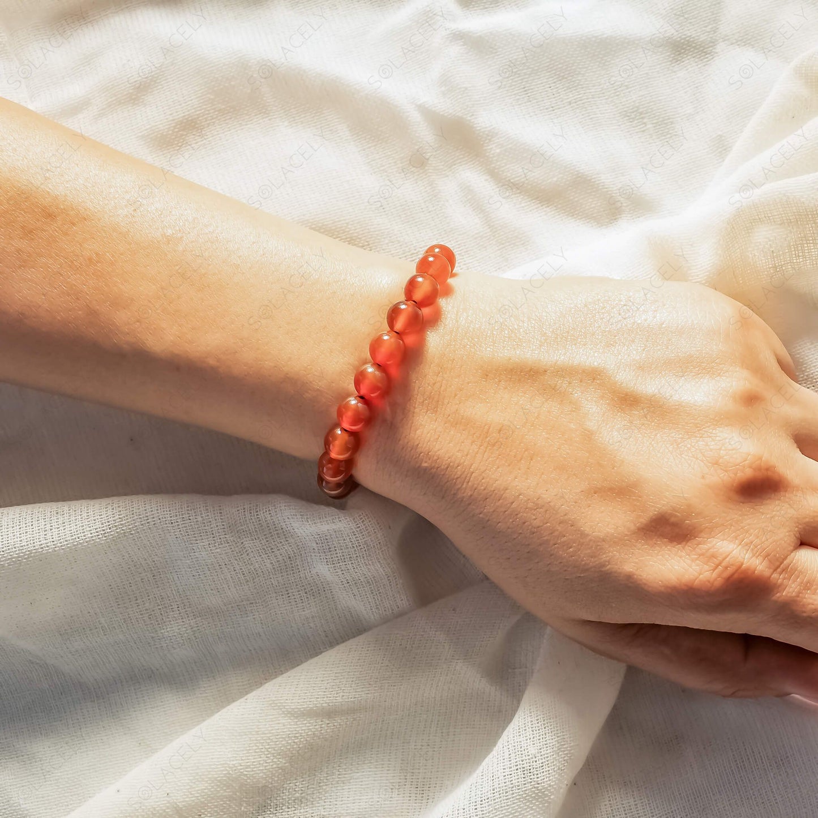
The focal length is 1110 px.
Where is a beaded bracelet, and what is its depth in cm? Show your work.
Position in the image: (377, 372)
Endpoints: (323, 490), (441, 244)
Apparent size = sqrt((441 - 323)**2 + (490 - 244)**2) = 273 px
Real size ~ 6.2 cm
Distance from the camera = focal length * real size / apparent size = 1110 * 6.2 / 273 = 25.2 cm
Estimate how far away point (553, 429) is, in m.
0.252
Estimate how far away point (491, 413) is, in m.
0.255
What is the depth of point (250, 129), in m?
0.295
